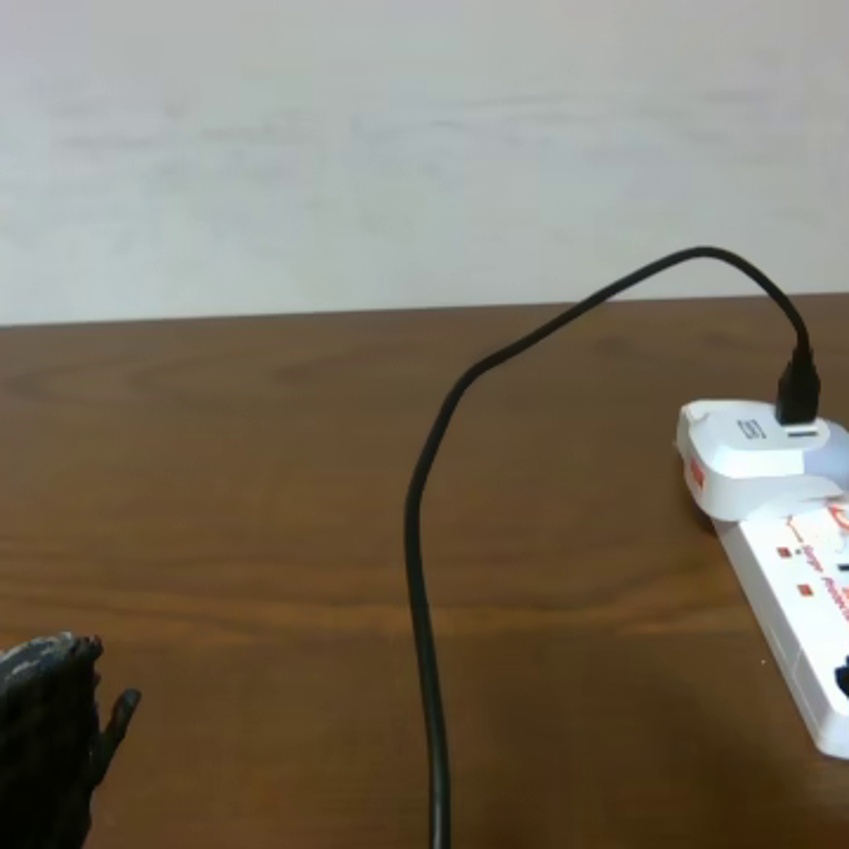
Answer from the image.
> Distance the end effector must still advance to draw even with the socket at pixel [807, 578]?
Approximately 182 mm.
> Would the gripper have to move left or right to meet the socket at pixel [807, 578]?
Right.
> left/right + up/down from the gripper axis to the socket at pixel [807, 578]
Right: 140 mm, down: 114 mm.
